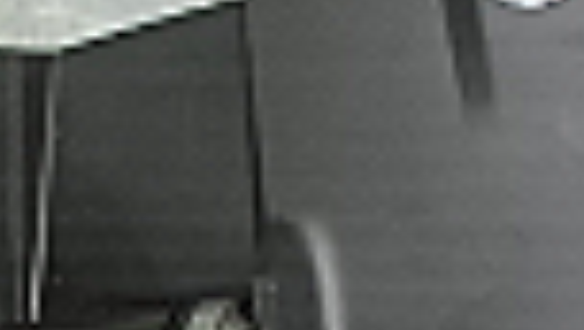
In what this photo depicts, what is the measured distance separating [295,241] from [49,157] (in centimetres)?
22.1

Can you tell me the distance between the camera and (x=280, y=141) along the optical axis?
46.7 cm

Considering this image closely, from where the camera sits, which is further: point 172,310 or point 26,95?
point 26,95

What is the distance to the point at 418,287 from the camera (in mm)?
424

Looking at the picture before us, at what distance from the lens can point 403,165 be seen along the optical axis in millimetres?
445

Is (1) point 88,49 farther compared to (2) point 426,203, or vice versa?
(1) point 88,49

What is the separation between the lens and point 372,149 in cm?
45.1

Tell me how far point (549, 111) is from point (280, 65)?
163 millimetres

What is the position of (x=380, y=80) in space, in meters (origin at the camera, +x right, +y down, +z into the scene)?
(0.053, -0.052, 0.460)

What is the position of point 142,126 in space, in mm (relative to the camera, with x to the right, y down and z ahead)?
(-113, -30, 522)

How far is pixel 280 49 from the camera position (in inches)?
18.84

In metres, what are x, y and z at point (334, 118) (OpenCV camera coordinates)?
(0.025, -0.029, 0.460)

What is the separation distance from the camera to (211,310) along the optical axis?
1.307ft

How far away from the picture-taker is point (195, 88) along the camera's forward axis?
0.512 m

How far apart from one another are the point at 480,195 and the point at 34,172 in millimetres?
324

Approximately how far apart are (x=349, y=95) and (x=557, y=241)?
148 mm

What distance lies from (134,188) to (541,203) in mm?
271

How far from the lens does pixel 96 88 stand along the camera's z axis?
1.779 ft

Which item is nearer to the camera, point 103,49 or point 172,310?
point 172,310

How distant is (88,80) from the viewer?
1.794 feet

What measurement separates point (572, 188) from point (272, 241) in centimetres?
17.0
